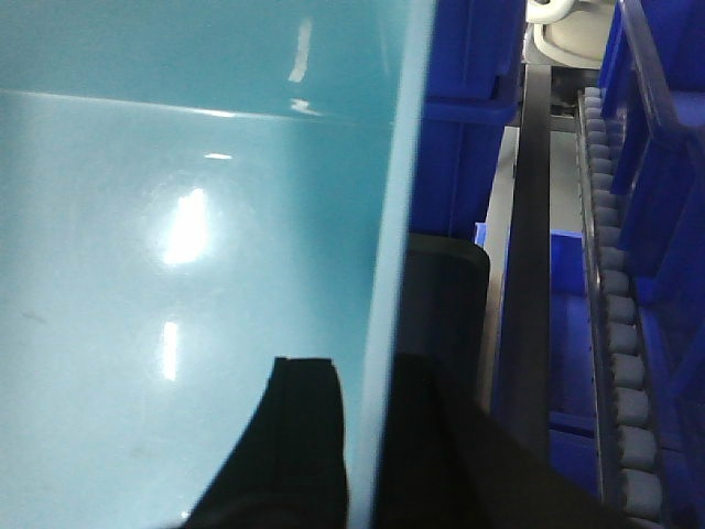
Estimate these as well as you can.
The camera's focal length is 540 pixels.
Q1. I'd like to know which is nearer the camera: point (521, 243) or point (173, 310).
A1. Point (173, 310) is the nearer one.

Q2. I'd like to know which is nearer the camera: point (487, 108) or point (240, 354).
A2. Point (240, 354) is the nearer one.

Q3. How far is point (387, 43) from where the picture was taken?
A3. 192 mm.

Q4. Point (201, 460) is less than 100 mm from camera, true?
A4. No.

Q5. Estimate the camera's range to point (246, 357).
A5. The depth is 201 mm.

